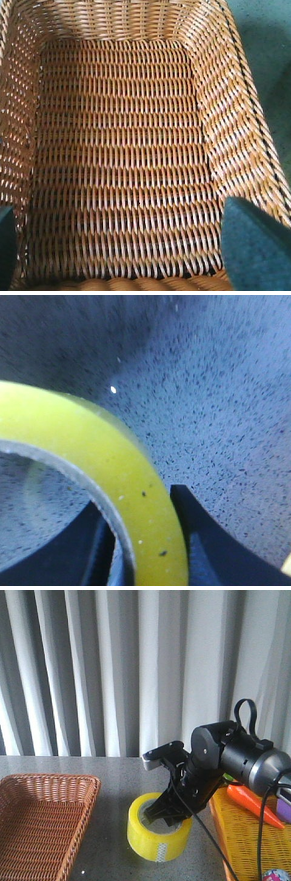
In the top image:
> Taking 40 centimetres as the threshold, is the spot at (123, 274) beyond it from the camera? Write 1 for yes and 0 for no.
0
> Taking 70 centimetres as the threshold, is the spot at (272, 198) beyond it from the camera? Write 1 for yes and 0 for no.
0
> Taking 13 centimetres as the threshold, is the spot at (165, 248) beyond it from the camera? Write 1 for yes and 0 for no.
1
> Taking 70 centimetres as the threshold, is the spot at (259, 71) beyond it from the camera? Write 1 for yes and 0 for no.
0
> Taking 20 centimetres as the threshold, is the spot at (202, 137) beyond it from the camera? Write 1 for yes and 0 for no.
1
> Taking 50 centimetres as the threshold, is the spot at (66, 129) beyond it from the camera? Write 1 for yes and 0 for no.
0
> Find the depth of the spot at (204, 141).
36.4 centimetres
